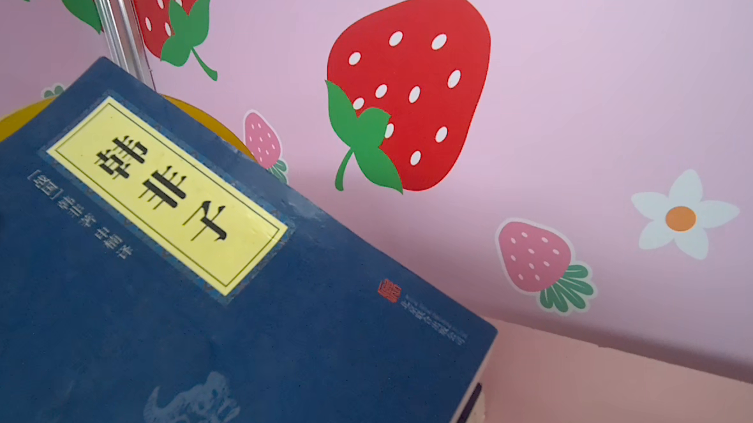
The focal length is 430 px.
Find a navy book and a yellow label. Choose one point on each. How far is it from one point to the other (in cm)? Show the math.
Navy book: at (167, 322), depth ≈ 13.2 cm
Yellow label: at (193, 213), depth ≈ 14.9 cm
Offset across the image ≈ 3.3 cm
Depth offset = 14.9 - 13.2 = 1.7 cm
Distance = √(offset across the image² + depth offset²) = √(3.3² + 1.7²) = 3.7 cm
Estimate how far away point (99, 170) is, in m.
0.15
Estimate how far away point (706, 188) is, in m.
0.30
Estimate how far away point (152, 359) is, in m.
0.13
